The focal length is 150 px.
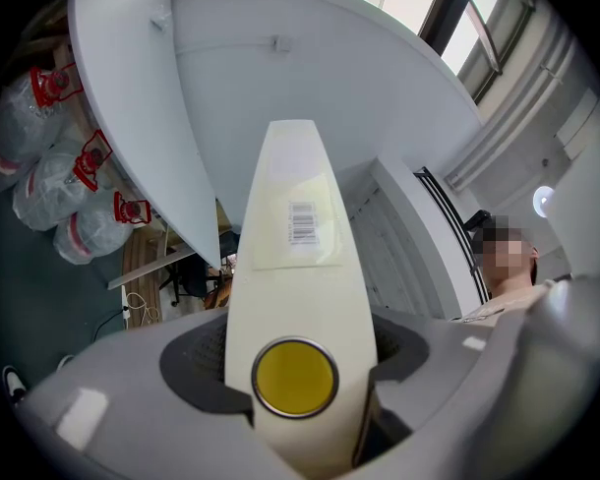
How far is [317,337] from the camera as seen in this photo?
0.071 metres

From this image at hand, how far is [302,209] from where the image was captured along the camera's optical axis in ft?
0.373

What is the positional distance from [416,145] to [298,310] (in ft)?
7.307

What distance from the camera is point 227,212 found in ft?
4.590

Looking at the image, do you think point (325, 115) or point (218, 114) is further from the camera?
point (325, 115)

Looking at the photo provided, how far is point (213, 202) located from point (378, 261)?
2.203 metres

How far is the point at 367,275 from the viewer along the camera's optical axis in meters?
2.363

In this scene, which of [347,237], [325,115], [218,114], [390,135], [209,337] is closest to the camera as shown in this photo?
[209,337]

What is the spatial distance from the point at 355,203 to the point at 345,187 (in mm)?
400

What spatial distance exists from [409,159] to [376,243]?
128.1 cm

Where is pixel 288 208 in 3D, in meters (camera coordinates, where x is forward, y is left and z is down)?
(0.114, 0.009, -0.025)

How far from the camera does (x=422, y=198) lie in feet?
4.307

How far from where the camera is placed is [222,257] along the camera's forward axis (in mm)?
1858

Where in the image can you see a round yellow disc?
[296,378]

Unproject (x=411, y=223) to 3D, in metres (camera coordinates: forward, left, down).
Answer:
(1.287, -1.131, -0.157)

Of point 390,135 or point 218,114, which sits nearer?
point 218,114

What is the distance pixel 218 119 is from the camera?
24.95 inches

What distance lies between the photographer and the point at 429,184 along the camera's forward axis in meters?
1.785
